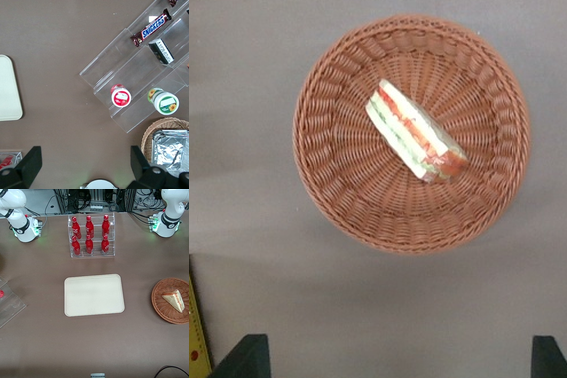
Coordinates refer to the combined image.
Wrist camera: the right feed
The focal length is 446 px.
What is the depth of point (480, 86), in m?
0.568
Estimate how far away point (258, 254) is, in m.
0.643
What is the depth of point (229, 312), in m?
0.664
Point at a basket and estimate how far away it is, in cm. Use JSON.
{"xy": [330, 194], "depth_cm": 58.2}
